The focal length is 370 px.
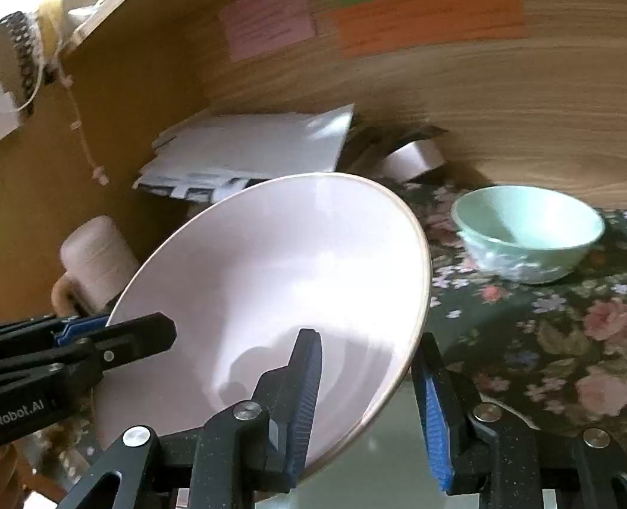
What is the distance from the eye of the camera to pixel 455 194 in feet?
1.159

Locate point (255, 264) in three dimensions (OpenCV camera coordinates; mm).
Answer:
(-31, 5, 195)

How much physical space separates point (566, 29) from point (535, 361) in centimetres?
30.5

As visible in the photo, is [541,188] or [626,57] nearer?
[626,57]

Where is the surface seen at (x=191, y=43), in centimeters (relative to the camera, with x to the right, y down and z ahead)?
(-20.0, -32.3, 48.2)

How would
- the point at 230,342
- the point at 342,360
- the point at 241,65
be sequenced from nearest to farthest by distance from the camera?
the point at 342,360 < the point at 230,342 < the point at 241,65

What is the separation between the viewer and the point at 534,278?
0.872ft

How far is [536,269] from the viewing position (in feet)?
0.836

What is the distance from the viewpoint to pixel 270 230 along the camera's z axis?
190 mm

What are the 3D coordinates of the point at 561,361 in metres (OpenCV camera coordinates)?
(0.176, 0.078, 0.212)

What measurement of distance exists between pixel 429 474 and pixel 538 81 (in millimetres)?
361

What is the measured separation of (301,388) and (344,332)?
0.073 metres

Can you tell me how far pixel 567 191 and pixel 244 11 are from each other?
1.522ft

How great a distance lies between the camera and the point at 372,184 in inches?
6.00

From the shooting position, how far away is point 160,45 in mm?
450

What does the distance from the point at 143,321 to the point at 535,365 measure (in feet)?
0.813

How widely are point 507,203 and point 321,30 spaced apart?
0.293m

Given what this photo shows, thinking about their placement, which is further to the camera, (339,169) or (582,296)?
(339,169)

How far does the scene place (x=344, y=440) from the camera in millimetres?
82

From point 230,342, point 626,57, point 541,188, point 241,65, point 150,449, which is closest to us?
point 150,449

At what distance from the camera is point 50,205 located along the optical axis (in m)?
0.362

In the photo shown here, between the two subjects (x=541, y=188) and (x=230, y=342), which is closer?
(x=230, y=342)

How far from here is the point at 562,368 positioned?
0.207m
